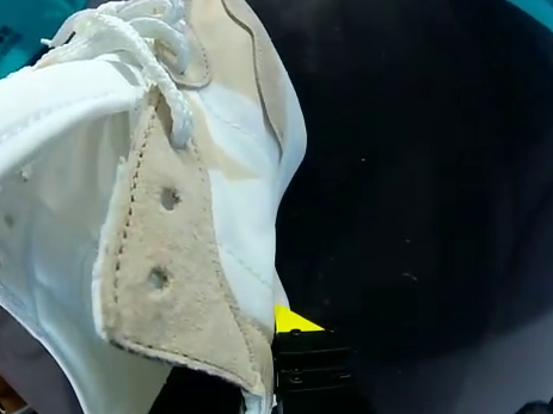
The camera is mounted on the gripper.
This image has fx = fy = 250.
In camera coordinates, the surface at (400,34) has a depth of 135 mm.
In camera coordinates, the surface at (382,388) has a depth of 129 mm.
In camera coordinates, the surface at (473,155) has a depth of 128 mm.
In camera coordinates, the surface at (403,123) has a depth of 134 mm.
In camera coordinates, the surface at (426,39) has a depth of 132 mm.
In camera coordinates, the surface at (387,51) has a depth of 136 mm.
